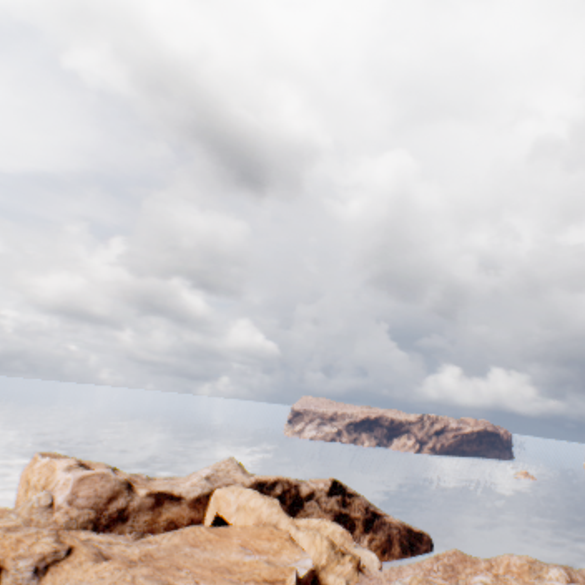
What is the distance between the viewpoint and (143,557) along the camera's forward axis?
4178 cm

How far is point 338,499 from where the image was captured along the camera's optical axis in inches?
2900

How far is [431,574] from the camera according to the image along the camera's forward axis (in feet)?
152

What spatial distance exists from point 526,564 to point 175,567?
112 ft

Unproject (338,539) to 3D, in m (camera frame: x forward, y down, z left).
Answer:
(56.24, 25.68, -5.40)

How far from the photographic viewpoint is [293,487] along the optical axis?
70764 millimetres

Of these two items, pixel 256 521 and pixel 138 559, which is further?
pixel 256 521

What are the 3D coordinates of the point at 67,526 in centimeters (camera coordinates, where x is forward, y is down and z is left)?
(5499, 2194, 2006)

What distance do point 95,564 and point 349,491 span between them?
48287mm

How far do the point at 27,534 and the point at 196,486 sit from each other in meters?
28.9

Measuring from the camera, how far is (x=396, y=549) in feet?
245

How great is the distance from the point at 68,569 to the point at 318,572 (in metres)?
23.6

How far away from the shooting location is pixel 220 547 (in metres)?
45.1

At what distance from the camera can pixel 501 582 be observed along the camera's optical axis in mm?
37231

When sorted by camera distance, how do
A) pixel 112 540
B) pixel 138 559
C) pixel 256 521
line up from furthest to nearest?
1. pixel 256 521
2. pixel 112 540
3. pixel 138 559

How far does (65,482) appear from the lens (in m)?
58.5

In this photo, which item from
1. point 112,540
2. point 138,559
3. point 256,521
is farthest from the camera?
point 256,521

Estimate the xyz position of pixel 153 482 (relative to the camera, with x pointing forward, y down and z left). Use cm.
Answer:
(6961, 2339, 1578)

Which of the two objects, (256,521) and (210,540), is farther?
(256,521)

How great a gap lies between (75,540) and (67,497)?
20705 millimetres

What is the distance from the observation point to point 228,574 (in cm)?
3972

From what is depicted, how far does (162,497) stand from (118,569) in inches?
1088
